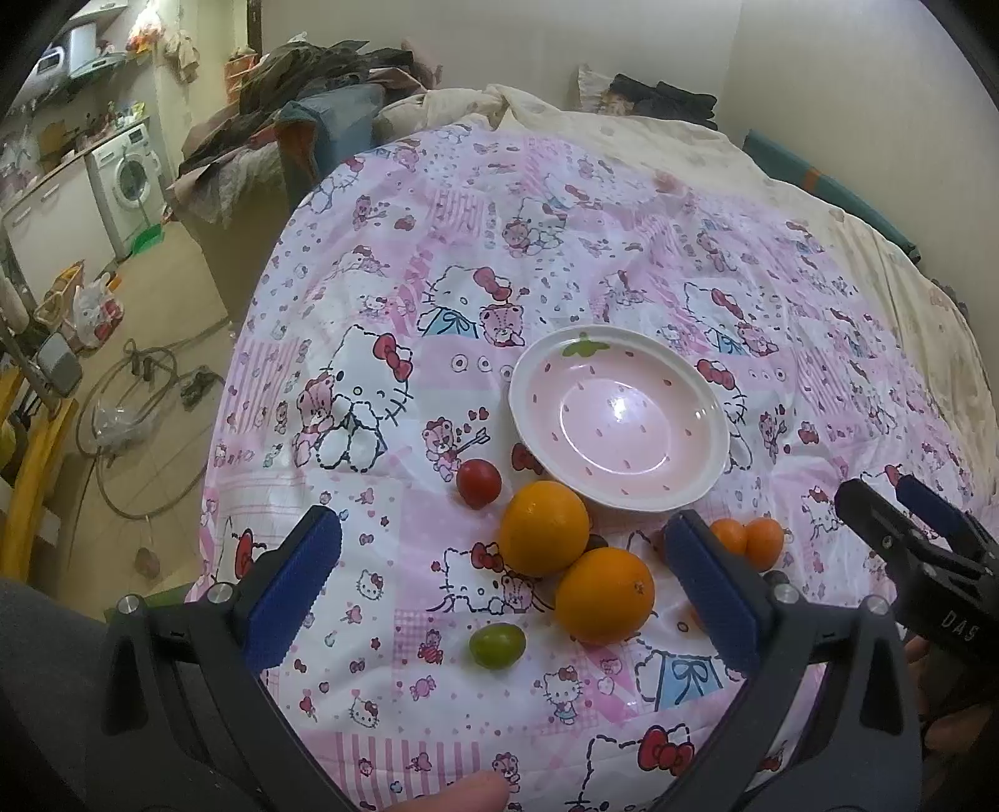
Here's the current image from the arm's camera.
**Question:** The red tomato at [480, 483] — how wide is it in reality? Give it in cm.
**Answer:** 3.1 cm

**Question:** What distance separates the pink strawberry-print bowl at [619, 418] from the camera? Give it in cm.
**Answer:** 33.4 cm

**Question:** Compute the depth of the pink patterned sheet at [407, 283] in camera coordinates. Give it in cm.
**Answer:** 39.1 cm

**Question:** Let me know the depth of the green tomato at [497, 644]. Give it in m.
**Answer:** 0.184 m

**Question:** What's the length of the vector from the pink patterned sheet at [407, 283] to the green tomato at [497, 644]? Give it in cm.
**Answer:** 34.8 cm

